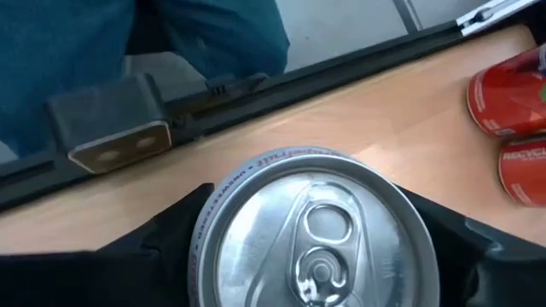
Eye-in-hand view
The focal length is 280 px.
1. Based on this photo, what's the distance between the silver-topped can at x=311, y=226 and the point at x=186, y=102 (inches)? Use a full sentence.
A string stretched from the silver-topped can at x=311, y=226 to the point at x=186, y=102 would measure 4.5 in.
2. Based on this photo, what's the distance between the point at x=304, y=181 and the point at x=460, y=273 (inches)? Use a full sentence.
A string stretched from the point at x=304, y=181 to the point at x=460, y=273 would measure 1.7 in.
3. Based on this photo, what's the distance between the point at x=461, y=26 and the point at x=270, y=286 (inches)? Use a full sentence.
A string stretched from the point at x=461, y=26 to the point at x=270, y=286 would measure 12.7 in.
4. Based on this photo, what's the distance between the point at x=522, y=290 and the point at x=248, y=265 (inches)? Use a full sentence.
A string stretched from the point at x=522, y=290 to the point at x=248, y=265 would measure 2.2 in.
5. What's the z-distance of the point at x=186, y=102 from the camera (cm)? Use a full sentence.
The z-distance from the camera to the point at x=186, y=102 is 15.6 cm.
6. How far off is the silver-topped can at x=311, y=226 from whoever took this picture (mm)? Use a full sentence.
The silver-topped can at x=311, y=226 is at a depth of 70 mm.
